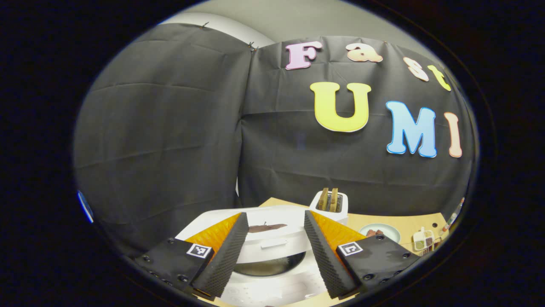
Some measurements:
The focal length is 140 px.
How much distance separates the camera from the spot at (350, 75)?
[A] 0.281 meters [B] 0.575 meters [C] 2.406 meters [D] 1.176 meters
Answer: B
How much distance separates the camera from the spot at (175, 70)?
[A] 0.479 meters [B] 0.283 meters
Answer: A
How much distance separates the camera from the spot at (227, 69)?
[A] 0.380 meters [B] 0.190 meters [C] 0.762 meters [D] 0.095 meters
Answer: C
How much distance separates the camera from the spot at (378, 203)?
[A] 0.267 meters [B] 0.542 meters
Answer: B
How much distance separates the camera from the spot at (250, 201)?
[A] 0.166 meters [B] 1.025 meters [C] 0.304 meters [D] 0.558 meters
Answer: B
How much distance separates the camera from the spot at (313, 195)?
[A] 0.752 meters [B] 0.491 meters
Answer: A
